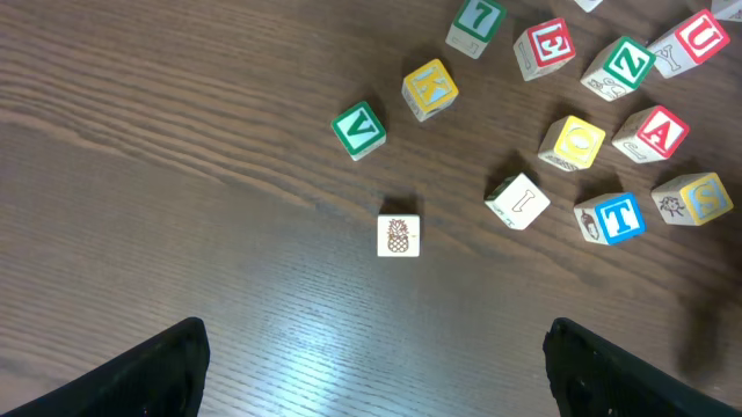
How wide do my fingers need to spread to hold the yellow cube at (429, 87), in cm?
3 cm.

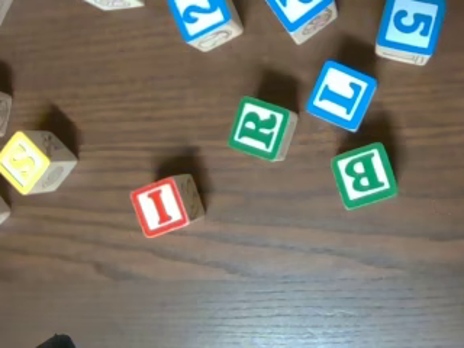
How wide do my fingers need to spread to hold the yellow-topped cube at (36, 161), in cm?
4 cm.

